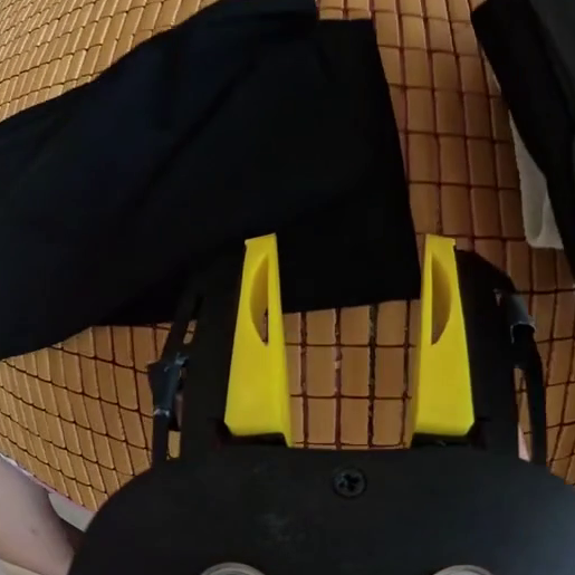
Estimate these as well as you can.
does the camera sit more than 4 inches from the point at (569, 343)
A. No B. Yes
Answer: B. Yes
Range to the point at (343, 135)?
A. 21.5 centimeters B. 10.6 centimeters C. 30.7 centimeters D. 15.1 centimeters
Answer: A. 21.5 centimeters
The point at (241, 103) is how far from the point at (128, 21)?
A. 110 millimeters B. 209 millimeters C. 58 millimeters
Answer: B. 209 millimeters
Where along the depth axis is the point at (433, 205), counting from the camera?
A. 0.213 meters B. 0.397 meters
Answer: A. 0.213 meters
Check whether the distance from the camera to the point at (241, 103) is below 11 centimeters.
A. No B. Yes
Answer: A. No
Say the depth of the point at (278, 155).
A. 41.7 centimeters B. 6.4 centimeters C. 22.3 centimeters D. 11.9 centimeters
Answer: C. 22.3 centimeters
